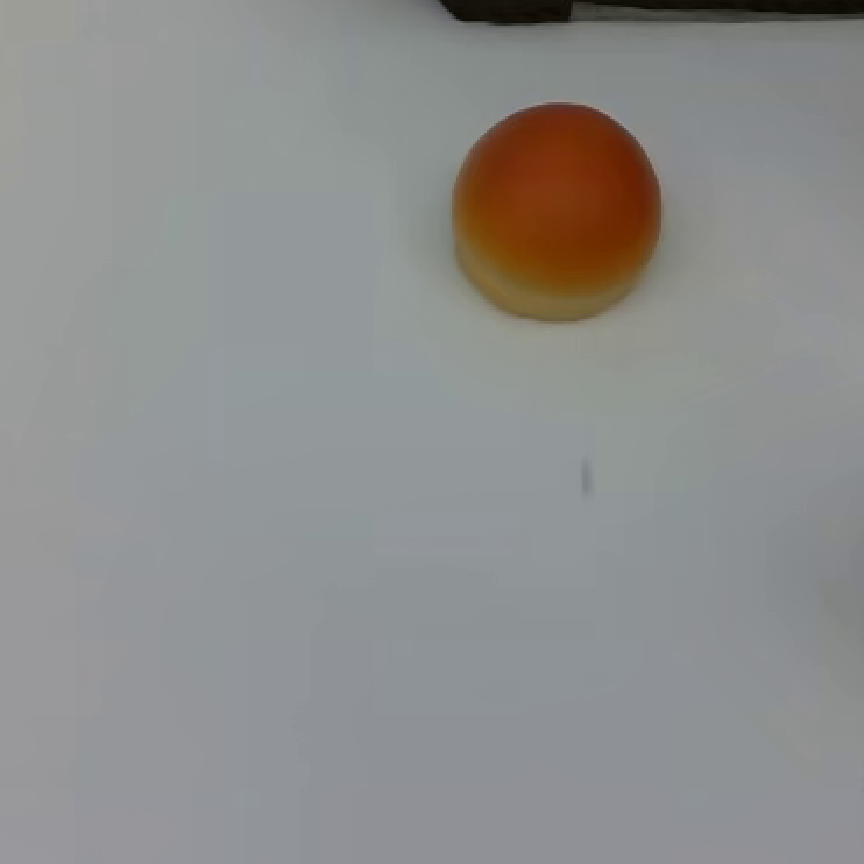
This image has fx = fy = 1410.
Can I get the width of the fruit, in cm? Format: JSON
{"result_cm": 6.4}
